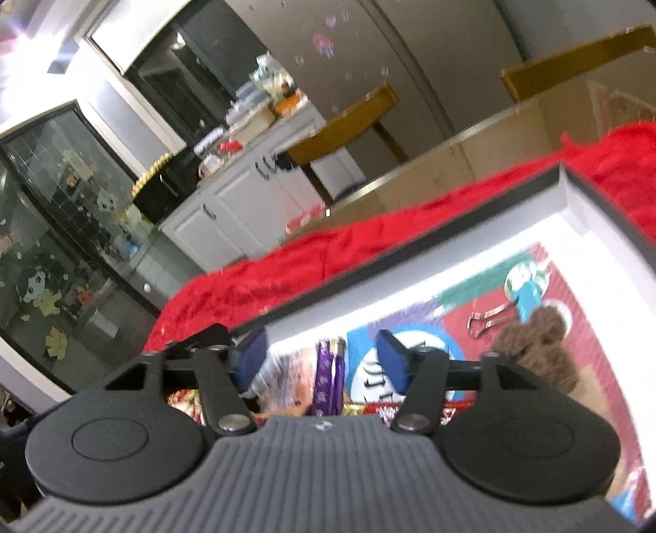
Question: depth of pixel (420, 5)
Give it in centimetres.
Answer: 81.2 centimeters.

Question: Measure pixel (100, 421) to the purple wrapper located at (328, 377), straight line. Give it in centimetres.
Answer: 17.6 centimeters.

Question: Estimate the distance from the camera to the purple wrapper located at (328, 377). Give it in centimetres.
Answer: 20.6 centimeters.

Question: Compute the depth difference, pixel (436, 142) minus pixel (580, 295). Give it in centimetres.
Answer: 103.4 centimeters.

Question: Camera-to-pixel (100, 421) range in centimetres?
Answer: 4.5 centimeters.

